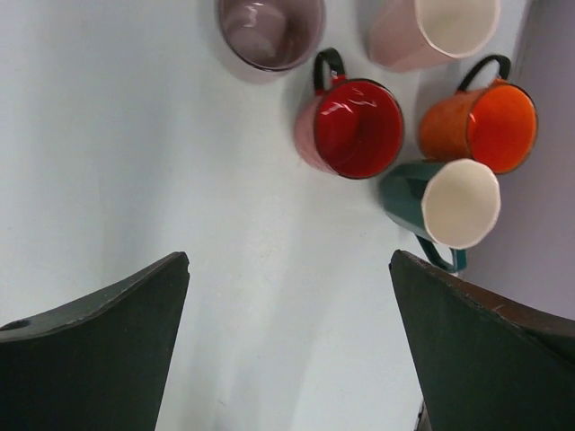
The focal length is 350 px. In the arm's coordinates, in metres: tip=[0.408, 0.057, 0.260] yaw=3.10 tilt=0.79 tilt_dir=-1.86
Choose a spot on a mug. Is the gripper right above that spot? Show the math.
Mug: at (447, 202)
Spot straight below the gripper: (239, 206)
Gap right in the picture ≈ 0.198 m
Gap up in the picture ≈ 0.004 m
Picture right, in the arm's axes = (cos(yaw), sin(yaw)) = (cos(3.10), sin(3.10)) = (-0.999, 0.042)
Picture up, in the arm's axes = (-sin(yaw), cos(yaw)) = (-0.042, -0.999)
Move = gap right × picture right + gap up × picture up = 0.198 × (-0.999, 0.042) + 0.004 × (-0.042, -0.999) = (-0.198, 0.004) m
New position = tip + move = (0.408, 0.057) + (-0.198, 0.004) = (0.210, 0.061) m
Distance to move = √((-0.198)² + 0.004²) = 0.198 m
Lined up (within 0.02 m)? 0.198 ≥ 0.02, so no
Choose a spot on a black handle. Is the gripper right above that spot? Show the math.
Black handle: at (504, 60)
Spot straight below the gripper: (239, 206)
Gap right in the picture ≈ 0.261 m
Gap up in the picture ≈ 0.145 m
Picture right, in the arm's axes = (cos(yaw), sin(yaw)) = (cos(3.10), sin(3.10)) = (-0.999, 0.042)
Picture up, in the arm's axes = (-sin(yaw), cos(yaw)) = (-0.042, -0.999)
Move = gap right × picture right + gap up × picture up = 0.261 × (-0.999, 0.042) + 0.145 × (-0.042, -0.999) = (-0.267, -0.134) m
New position = tip + move = (0.408, 0.057) + (-0.267, -0.134) = (0.141, -0.077) m
Distance to move = √((-0.267)² + (-0.134)²) = 0.299 m
Lined up (within 0.02 m)? 0.299 ≥ 0.02, so no
